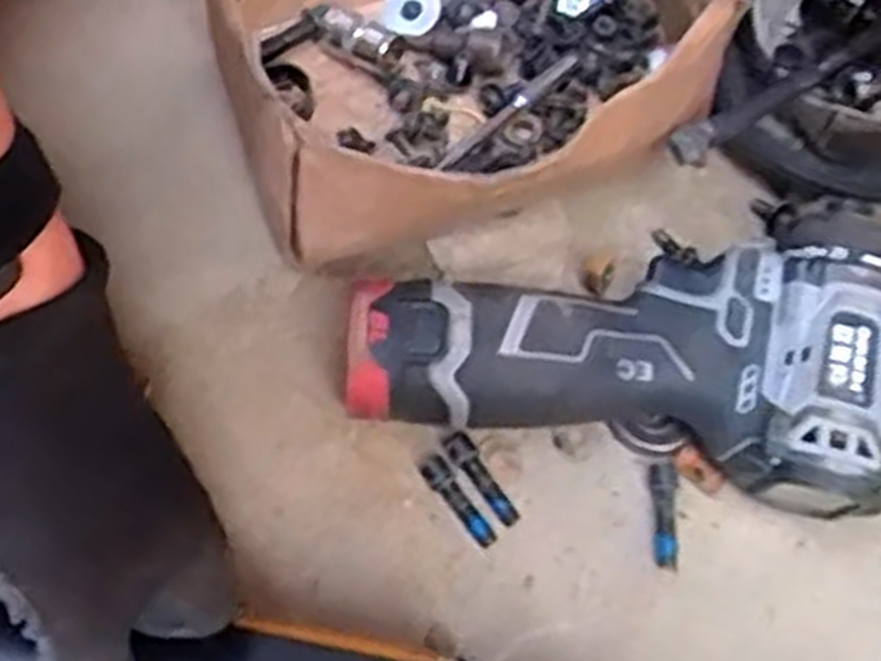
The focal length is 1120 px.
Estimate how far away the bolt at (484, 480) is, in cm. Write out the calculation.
Opposite edges: (450, 434), (511, 526)
True size ≈ 4.1 cm
Size in the image = √((511 - 450)² + (526 - 434)²) = 110 px
Depth = focal length × true size / size in the image = 1120 × 4.1 / 110 = 41.7 cm
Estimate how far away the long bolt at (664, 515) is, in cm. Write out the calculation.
Opposite edges: (661, 461), (669, 569)
True size ≈ 4.0 cm
Size in the image = √((669 - 661)² + (569 - 461)²) = 108 px
Depth = focal length × true size / size in the image = 1120 × 4.0 / 108 = 41.5 cm
